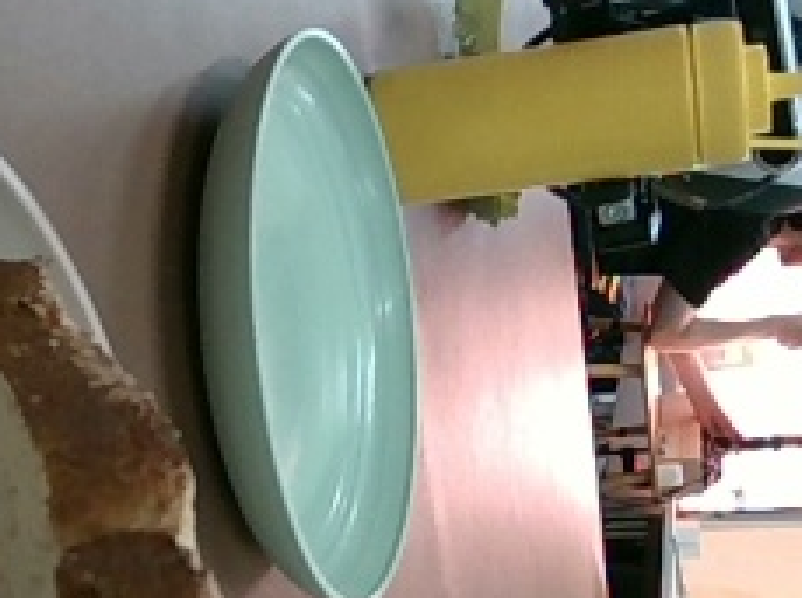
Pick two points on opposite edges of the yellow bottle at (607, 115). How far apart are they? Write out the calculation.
Real size: about 5.7 cm
Edges: (597, 41), (617, 176)
Apparent size = sqrt((617 - 597)^2 + (176 - 41)^2) = 136 px
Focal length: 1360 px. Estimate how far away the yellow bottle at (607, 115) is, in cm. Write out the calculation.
Depth = focal length * real size / apparent size = 1360 * 5.7 / 136 = 57.0 cm
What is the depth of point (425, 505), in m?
0.699
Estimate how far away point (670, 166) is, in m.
0.570
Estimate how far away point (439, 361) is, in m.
0.751
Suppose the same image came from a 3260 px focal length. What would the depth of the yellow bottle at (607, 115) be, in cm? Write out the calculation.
Depth = focal length * real size / apparent size = 3260 * 5.7 / 136 = 136.6 cm
